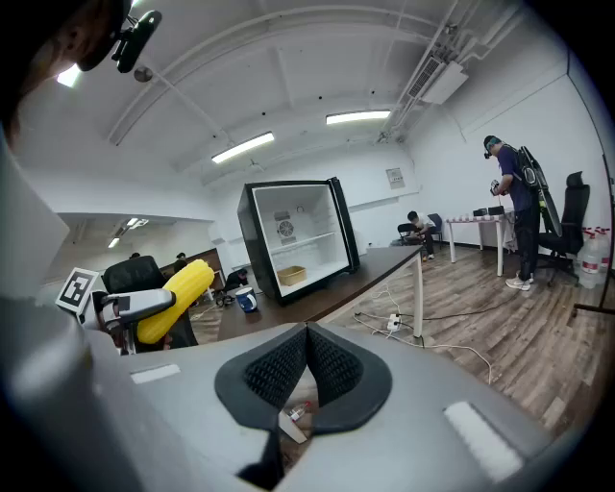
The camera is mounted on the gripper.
From the lens, the spot at column 356, row 156 is about 3417 mm away.
From the lens, the fridge at pixel column 293, row 237 is about 817 mm away.
From the lens, the spot at column 390, row 336 is about 1062 mm away.
From the lens, the yellow tray at pixel column 291, row 277 is about 605 mm away.
